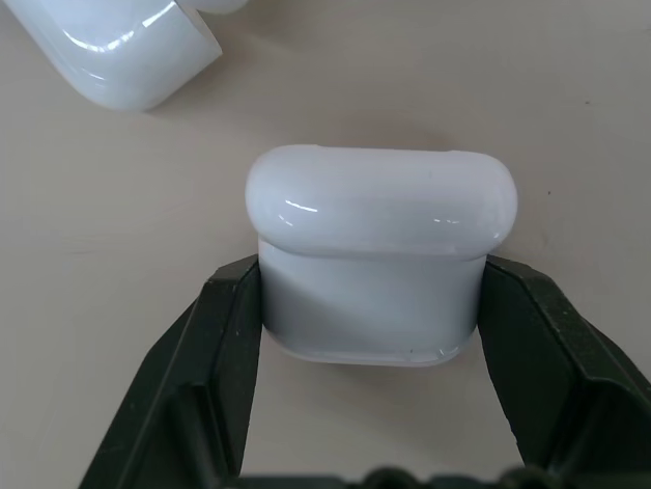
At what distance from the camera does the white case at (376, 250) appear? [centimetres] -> ~7.6 cm.
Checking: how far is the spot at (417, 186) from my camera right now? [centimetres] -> ~7.3 cm.
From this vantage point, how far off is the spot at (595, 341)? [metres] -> ~0.064 m.
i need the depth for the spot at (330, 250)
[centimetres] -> ~7.7 cm.
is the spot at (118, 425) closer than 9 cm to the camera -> Yep.
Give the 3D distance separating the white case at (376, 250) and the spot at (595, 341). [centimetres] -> ~3.8 cm.
